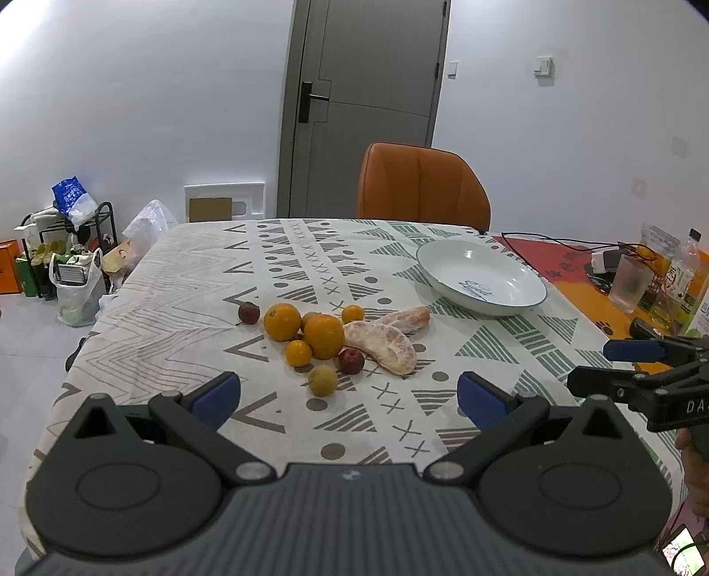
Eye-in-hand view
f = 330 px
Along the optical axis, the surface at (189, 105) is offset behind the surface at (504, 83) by 22 cm.
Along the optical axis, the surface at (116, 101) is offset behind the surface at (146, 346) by 90 cm.
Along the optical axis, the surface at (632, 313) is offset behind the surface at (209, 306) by 14 cm.
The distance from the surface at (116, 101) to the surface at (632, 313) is 223 cm.
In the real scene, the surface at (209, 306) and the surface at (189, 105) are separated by 157 cm, point to point.
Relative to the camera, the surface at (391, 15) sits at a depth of 134 cm.
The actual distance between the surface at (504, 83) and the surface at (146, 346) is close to 159 cm.
